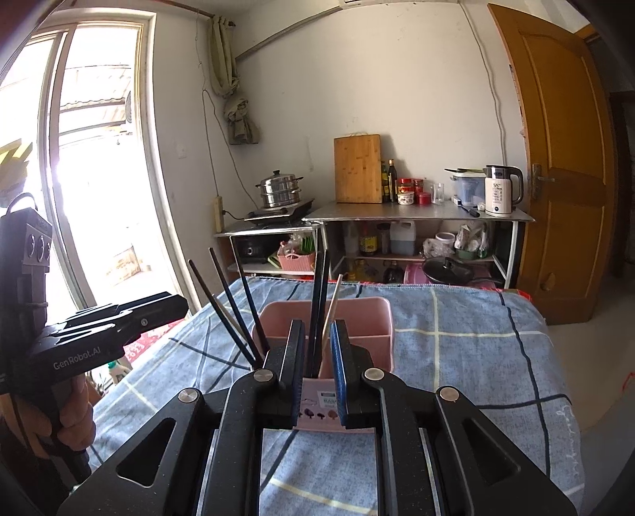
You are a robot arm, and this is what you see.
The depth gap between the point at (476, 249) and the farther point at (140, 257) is 6.3 ft.
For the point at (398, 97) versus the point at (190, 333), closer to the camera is the point at (190, 333).
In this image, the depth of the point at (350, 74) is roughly 3.9 ft.
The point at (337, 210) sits 4.4 ft from the camera.
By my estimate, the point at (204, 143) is 4.2 ft from the camera.
